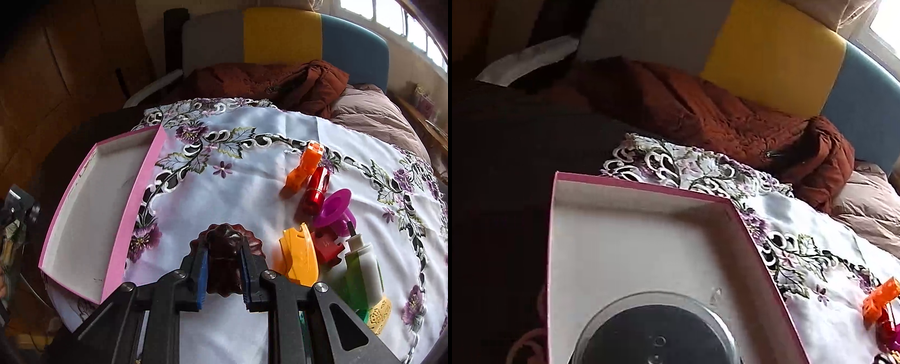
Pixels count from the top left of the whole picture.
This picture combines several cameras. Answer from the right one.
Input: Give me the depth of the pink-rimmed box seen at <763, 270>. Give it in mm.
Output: Approximately 292 millimeters.
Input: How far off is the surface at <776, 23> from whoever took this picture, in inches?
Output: Depth: 36.1 inches.
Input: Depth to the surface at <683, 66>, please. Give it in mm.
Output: 956 millimeters.
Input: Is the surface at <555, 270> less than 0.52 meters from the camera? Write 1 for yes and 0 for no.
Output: 1
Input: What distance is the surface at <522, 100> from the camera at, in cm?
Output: Roughly 46.5 centimeters.
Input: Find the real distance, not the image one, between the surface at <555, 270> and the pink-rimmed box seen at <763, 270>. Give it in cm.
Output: Close to 18.3 centimeters.
